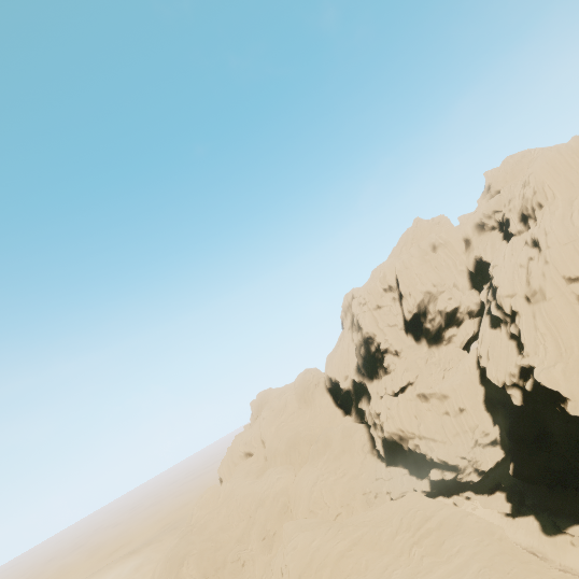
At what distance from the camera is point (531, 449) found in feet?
161

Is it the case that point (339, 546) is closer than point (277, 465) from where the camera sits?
Yes

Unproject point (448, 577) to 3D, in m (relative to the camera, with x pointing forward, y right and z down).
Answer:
(33.66, 15.20, 27.43)

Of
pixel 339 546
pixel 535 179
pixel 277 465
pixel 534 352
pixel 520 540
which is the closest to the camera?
pixel 339 546

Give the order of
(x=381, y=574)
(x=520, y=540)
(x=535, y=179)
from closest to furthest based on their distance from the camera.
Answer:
1. (x=381, y=574)
2. (x=520, y=540)
3. (x=535, y=179)

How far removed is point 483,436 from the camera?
174 feet

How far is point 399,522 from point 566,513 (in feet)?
76.9

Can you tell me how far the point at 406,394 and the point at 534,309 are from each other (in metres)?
24.6

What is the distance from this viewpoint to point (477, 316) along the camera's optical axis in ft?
226

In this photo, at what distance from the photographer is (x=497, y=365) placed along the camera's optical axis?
166 feet

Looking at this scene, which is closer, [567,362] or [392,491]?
[567,362]

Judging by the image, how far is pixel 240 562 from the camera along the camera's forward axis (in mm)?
62817

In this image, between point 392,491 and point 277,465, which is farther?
point 277,465

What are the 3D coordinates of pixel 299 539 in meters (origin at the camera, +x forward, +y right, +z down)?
(41.84, 1.27, 29.64)

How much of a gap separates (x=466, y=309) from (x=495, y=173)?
3226 centimetres

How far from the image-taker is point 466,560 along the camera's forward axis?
35225 mm

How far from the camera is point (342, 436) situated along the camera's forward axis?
3004 inches

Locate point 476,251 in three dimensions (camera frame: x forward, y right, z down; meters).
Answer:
(65.52, 35.87, -7.38)

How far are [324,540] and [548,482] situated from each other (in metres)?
31.2

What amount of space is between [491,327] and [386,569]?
37.3 meters

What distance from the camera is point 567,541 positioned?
4336cm

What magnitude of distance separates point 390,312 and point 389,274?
7129 millimetres

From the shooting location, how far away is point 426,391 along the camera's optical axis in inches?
2281
